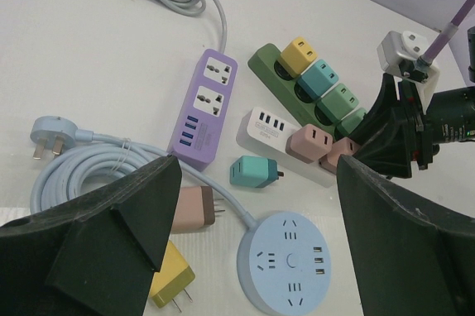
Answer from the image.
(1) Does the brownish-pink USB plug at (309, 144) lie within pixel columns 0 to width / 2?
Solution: no
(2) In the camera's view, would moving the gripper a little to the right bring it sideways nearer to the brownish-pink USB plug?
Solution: yes
